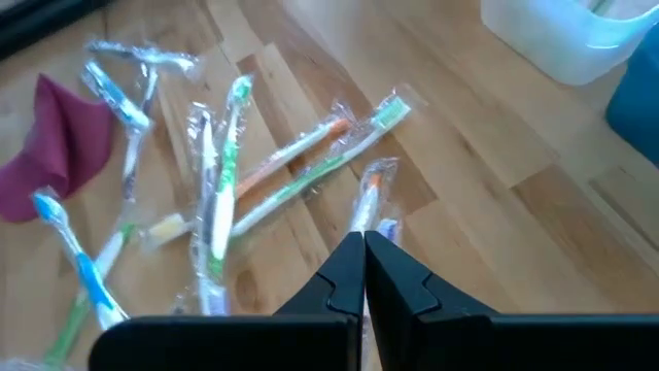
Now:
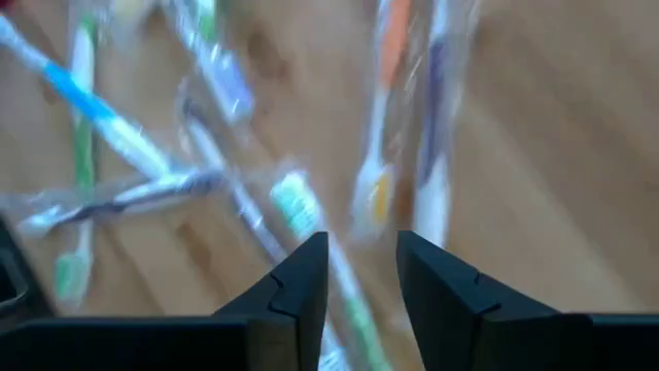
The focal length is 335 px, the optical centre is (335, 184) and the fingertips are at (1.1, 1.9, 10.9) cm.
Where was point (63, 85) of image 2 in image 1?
[84, 269]
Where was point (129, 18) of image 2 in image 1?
[160, 239]
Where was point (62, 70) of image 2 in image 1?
[89, 260]
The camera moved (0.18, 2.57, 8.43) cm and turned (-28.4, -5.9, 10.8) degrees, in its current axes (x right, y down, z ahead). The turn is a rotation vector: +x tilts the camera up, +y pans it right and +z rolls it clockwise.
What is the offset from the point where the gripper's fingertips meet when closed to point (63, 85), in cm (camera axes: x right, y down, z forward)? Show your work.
Match in image 1: (84, 269)
Lens distortion: small
Without the rotation = (84, 269) rotated by (28.4, 5.9, -10.8) degrees = (144, 139)
Disparity in x = 144 - 63 = 81 px
Pixels from centre = 144 - 335 = -191 px
Depth = (focal length * move right - pixels from centre * move ahead) / disparity = (335 * 0.18 - (-191) * 8.43) / 81 = (60.3 - (-1610.13)) / 81 = 1670.43 / 81 = 20.6 cm
Right of the camera: about -17.0 cm
Down from the camera: about -6.2 cm
From the fingertips = (right, down, depth) - fingertips = (-17.0, -6.2, 20.6) - (1.1, 1.9, 10.9) = (-18.1, -8.1, 9.7) cm
Between the fingers? no
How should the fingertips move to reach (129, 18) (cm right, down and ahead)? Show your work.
Match in image 1: (160, 239)
Lens distortion: small
Without the rotation = (160, 239) rotated by (28.4, 5.9, -10.8) degrees = (196, 99)
Disparity in y = 99 - 18 = 81 px
Pixels from centre = 99 - 184 = -85 px
Depth = (focal length * move down - pixels from centre * move ahead) / disparity = (335 * 2.57 - (-85) * 8.43) / 81 = (860.95 - (-716.55)) / 81 = 1577.5 / 81 = 19.5 cm
Right of the camera: about -12.2 cm
Down from the camera: about -9.8 cm
From the fingertips = (right, down, depth) - fingertips = (-12.2, -9.8, 19.5) - (1.1, 1.9, 10.9) = (-13.3, -11.7, 8.6) cm
Between the fingers? no
